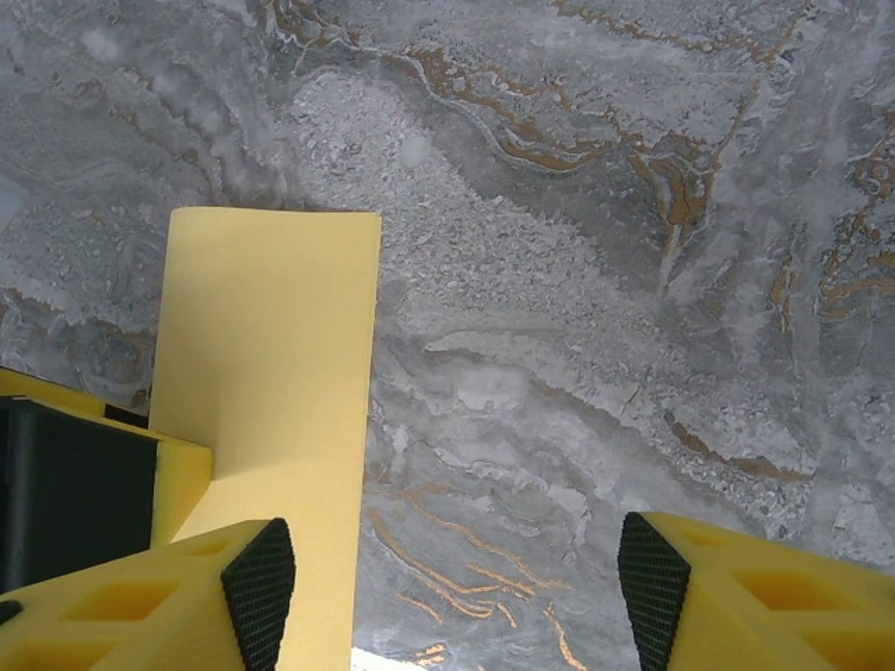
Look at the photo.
[request] Please say if the paper at (273,350) is on the left or right of the tool.
[reply] left
[request] How far should the end effector advance along its axis to be level with the paper at (273,350)? Roughly is fine.
[reply] 12 centimetres
